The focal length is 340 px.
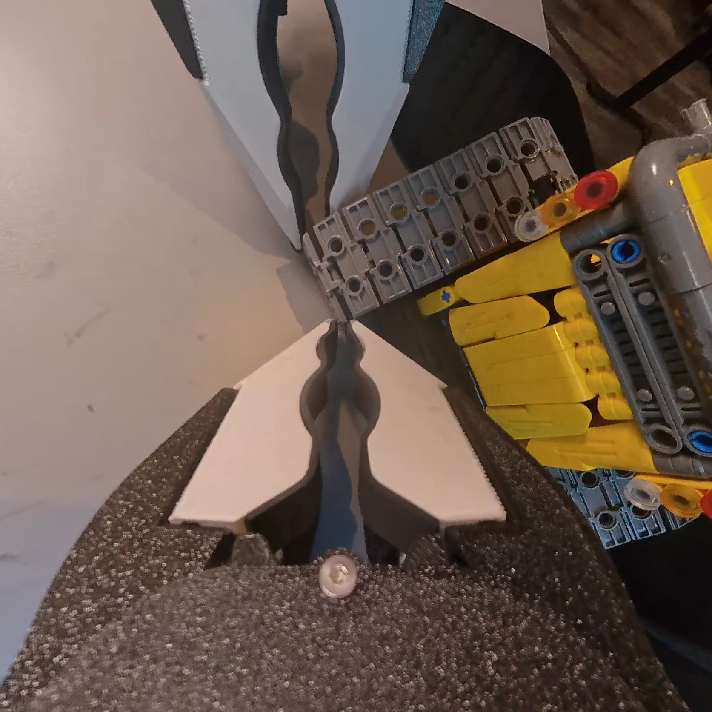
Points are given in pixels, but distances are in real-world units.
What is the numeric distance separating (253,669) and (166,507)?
34mm

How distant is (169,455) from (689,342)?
116 millimetres

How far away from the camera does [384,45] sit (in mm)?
100

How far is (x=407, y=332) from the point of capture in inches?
7.06

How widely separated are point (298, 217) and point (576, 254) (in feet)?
0.312

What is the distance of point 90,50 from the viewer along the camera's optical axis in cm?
13.1

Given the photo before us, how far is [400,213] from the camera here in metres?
0.124

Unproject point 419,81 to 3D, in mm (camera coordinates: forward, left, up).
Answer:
(190, -35, 151)

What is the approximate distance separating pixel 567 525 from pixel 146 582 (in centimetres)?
7.3

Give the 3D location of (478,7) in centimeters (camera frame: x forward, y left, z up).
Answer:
(26.4, -9.3, 26.5)

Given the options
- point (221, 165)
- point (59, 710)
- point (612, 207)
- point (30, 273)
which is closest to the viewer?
point (59, 710)

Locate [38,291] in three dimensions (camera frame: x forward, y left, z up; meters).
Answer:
(0.111, 0.105, 0.021)

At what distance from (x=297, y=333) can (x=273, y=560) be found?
105mm

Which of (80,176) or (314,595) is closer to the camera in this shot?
(314,595)

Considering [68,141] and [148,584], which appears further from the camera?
[68,141]

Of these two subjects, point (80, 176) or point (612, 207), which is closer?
point (612, 207)

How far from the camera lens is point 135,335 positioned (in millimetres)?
122

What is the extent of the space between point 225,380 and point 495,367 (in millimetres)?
101

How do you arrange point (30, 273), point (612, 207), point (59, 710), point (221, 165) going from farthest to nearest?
point (221, 165), point (30, 273), point (612, 207), point (59, 710)

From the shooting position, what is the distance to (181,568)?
0.055 m

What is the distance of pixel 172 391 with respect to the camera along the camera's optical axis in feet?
0.407

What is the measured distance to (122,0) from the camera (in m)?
0.140

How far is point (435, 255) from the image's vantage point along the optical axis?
0.122 m
